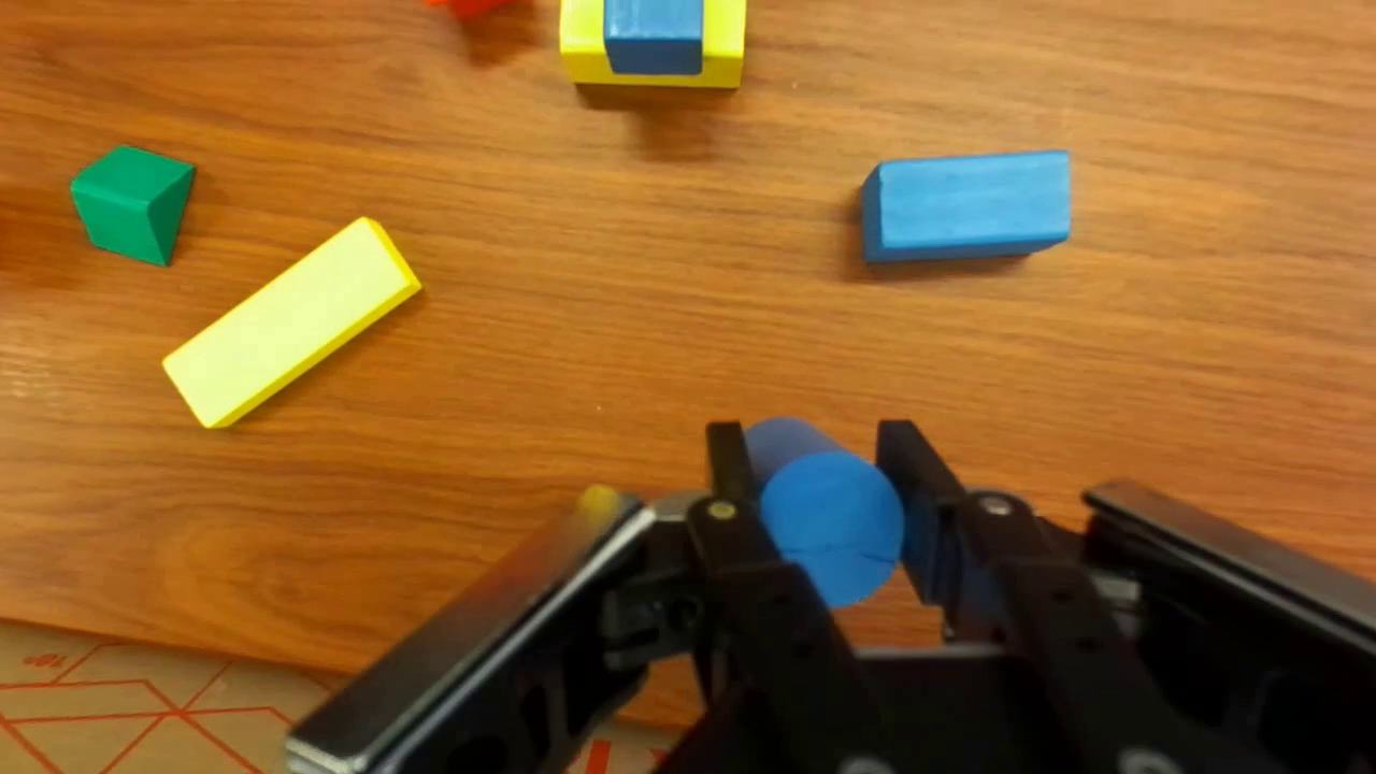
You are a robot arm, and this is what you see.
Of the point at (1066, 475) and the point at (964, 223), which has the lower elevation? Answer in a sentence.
It's the point at (1066, 475).

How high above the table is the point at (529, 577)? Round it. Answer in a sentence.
It's 19 cm up.

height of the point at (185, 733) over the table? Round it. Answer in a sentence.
Its height is 3 cm.

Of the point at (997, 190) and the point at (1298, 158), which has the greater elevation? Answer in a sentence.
It's the point at (997, 190).

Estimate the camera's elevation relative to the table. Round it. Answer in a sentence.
It's 30 cm up.

